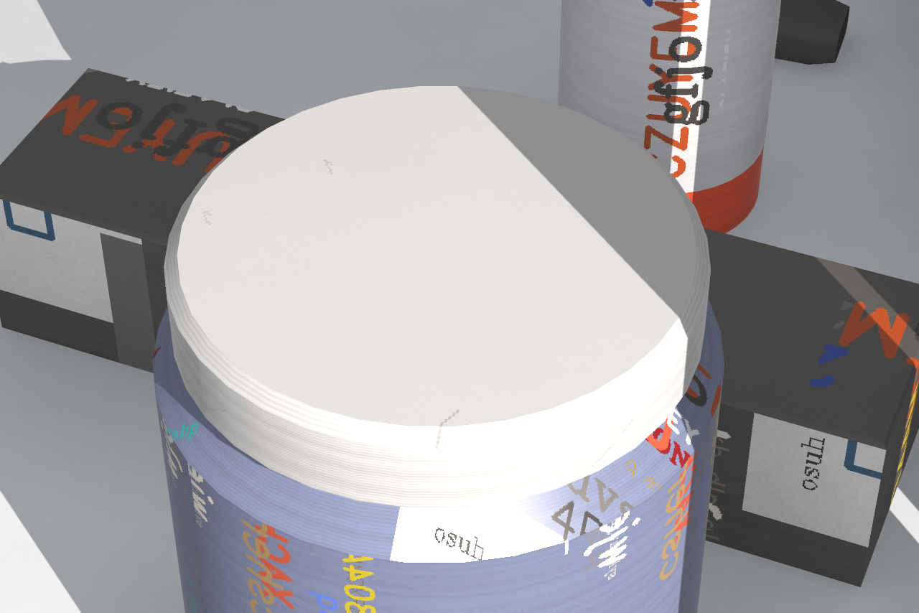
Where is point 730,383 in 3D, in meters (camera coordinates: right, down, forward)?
(0.048, 0.014, 0.385)

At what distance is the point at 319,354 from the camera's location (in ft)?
0.932

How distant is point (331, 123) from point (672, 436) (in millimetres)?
69

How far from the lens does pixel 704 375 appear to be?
0.306 m

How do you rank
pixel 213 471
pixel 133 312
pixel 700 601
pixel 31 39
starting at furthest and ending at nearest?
1. pixel 31 39
2. pixel 133 312
3. pixel 700 601
4. pixel 213 471

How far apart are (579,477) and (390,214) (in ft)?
0.156

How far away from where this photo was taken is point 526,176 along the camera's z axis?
31.1 cm

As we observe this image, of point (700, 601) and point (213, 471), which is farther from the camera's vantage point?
point (700, 601)

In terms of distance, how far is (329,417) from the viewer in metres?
0.276

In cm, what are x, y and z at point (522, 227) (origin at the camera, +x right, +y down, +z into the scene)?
(0.9, -1.1, 30.3)

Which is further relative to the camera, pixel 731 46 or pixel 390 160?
pixel 731 46

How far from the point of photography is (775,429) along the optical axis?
0.382 metres

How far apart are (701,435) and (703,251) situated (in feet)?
0.083

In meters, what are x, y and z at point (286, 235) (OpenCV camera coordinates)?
(-0.024, -0.010, 0.302)

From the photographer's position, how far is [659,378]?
285 mm

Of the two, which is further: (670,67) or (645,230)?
(670,67)

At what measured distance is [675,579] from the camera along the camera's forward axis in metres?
0.314

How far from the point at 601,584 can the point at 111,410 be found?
16.4 centimetres

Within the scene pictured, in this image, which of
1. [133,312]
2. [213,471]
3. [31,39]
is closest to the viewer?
[213,471]

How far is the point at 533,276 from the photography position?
0.295 m

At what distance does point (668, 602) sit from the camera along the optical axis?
315 mm

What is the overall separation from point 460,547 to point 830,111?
0.249 meters

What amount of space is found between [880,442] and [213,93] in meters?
0.202
